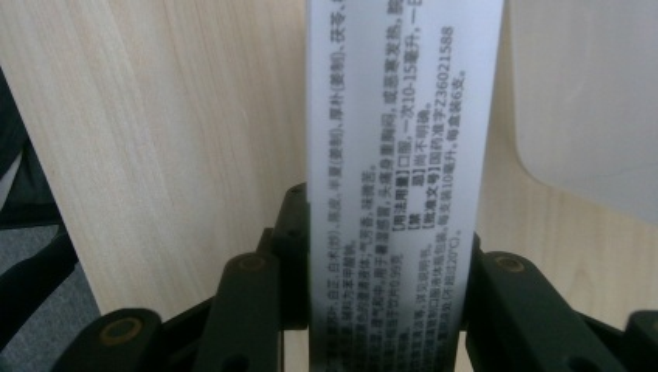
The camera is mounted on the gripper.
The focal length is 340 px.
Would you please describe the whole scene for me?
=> A white box covered in printed Chinese text is between the black fingers of a gripper, above a pale wood-grain table. A translucent whitish object with a rounded corner is at the upper right. Grey flooring and some dark shapes can be seen past the table's edge on the left.
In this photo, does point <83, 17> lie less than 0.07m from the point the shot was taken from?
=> No.
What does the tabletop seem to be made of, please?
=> Light wood or wood-look laminate.
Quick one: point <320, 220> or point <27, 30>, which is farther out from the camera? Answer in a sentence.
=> Comparing how far point <27, 30> and point <320, 220> are from the camera, the farther is point <27, 30>.
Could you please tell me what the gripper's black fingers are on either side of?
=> The black fingers are on either side of a white box printed with Chinese text.
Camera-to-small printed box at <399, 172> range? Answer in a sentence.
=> The range from the camera to the small printed box at <399, 172> is 0.057m.
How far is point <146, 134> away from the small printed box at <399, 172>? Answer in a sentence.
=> Going straight from point <146, 134> to the small printed box at <399, 172> covers 0.136m.
